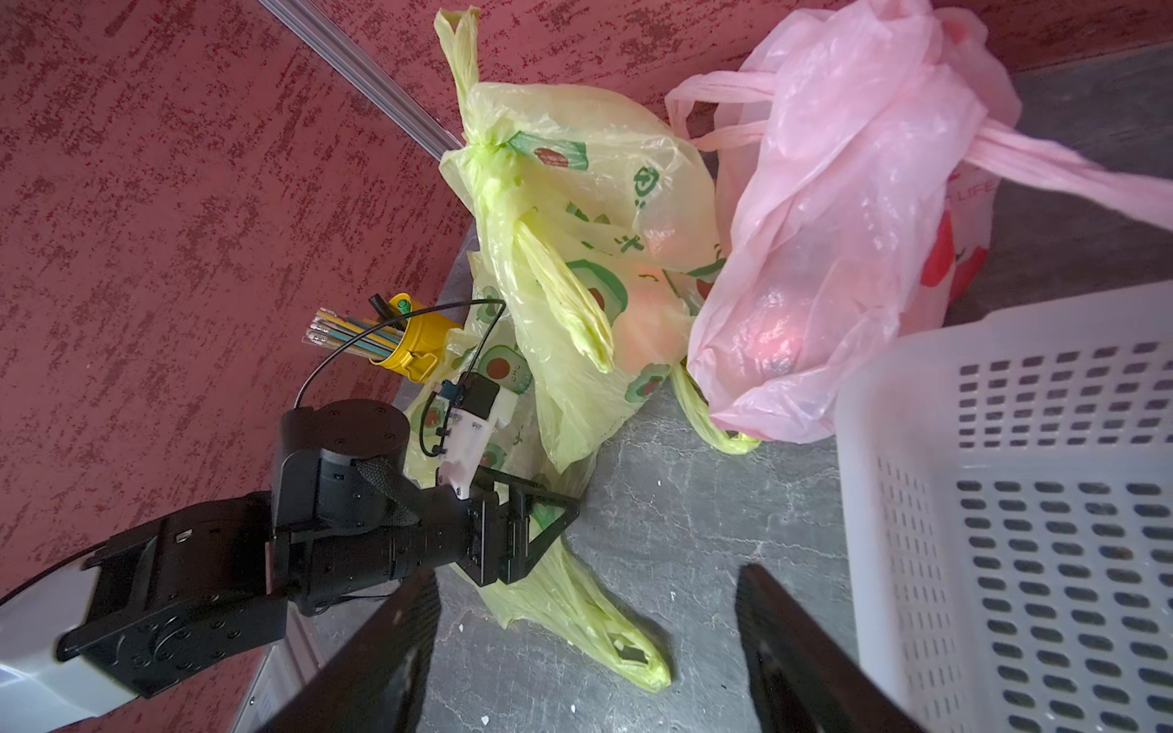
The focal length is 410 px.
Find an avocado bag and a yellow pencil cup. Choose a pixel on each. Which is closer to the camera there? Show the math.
Avocado bag: at (580, 184), depth ~ 24.9 cm
Yellow pencil cup: at (413, 360), depth ~ 50.7 cm
Comparison: 24.9 < 50.7
Closer: avocado bag
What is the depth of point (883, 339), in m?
0.191
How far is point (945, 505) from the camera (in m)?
0.239
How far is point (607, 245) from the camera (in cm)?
25.0
